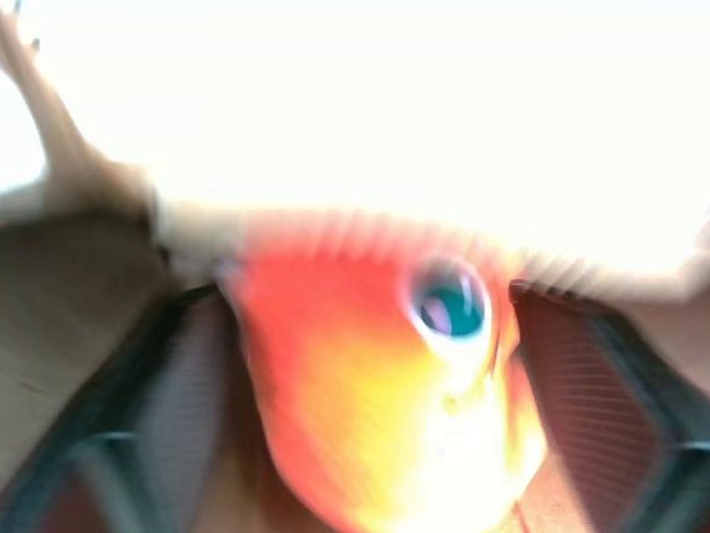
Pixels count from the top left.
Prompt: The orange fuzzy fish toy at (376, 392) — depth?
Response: 0.080 metres

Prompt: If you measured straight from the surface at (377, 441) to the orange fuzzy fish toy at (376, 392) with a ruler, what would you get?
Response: 0.010 metres

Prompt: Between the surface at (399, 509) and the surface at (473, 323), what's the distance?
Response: 0.046 metres

